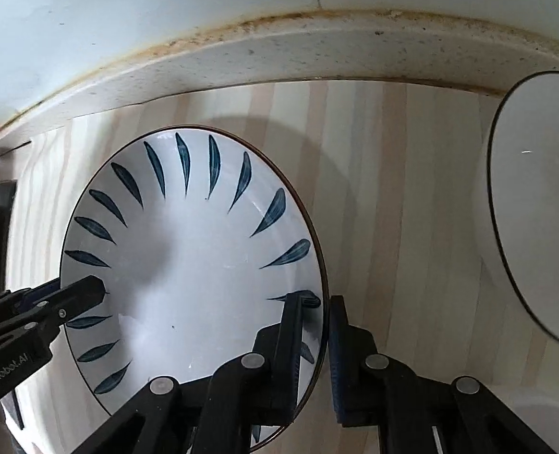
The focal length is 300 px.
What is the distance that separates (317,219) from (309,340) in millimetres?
71

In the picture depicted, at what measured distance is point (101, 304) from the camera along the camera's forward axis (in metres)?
0.177

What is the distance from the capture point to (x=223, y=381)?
6.7 centimetres

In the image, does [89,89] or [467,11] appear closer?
[467,11]

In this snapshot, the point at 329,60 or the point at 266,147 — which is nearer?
the point at 329,60

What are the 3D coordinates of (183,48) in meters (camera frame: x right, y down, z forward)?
(-0.068, -0.118, 0.165)

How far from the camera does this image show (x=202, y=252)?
0.549 feet

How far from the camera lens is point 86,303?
6.20 inches

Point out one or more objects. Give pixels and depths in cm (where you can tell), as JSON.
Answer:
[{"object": "white dish", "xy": [550, 429]}, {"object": "speckled back ledge", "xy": [314, 55], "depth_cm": 15.4}]

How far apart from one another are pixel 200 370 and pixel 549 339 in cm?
20.9

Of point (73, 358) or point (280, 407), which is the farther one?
point (73, 358)

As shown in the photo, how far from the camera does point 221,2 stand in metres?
0.132

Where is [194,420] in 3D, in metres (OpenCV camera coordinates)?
(-0.024, 0.050, 0.064)

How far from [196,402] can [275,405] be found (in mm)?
21

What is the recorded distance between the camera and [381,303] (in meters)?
0.148

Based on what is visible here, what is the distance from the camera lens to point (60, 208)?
0.255m

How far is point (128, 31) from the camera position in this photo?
0.154 meters

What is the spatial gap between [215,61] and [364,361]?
0.188m
